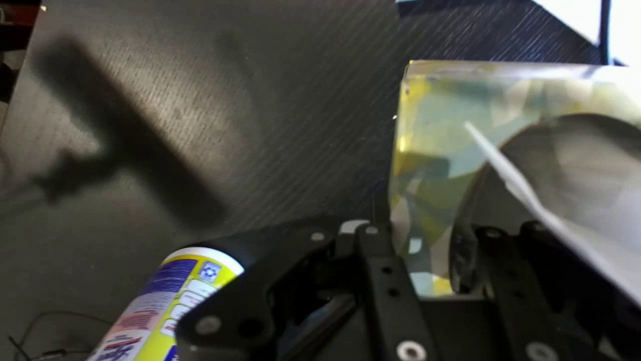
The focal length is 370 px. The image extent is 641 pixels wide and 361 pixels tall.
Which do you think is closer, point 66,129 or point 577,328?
point 577,328

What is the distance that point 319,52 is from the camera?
310 mm

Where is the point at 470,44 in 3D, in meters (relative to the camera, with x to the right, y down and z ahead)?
(0.119, -0.110, 0.296)

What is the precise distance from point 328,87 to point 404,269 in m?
0.247

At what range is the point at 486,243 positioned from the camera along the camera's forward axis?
116mm

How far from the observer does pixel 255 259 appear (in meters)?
0.407

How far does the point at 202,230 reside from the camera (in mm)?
398

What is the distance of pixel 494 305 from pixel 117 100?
36.5 cm

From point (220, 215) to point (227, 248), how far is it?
4.1cm

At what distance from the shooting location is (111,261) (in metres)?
0.429

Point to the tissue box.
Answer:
(436, 116)

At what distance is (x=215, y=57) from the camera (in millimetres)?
320

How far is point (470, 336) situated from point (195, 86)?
31.5cm

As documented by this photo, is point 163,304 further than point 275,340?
Yes

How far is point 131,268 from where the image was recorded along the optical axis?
0.430 metres

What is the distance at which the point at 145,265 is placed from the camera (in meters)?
0.427

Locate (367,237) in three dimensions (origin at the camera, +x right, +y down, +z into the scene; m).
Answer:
(0.015, 0.019, 0.123)

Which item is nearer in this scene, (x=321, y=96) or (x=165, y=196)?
(x=321, y=96)
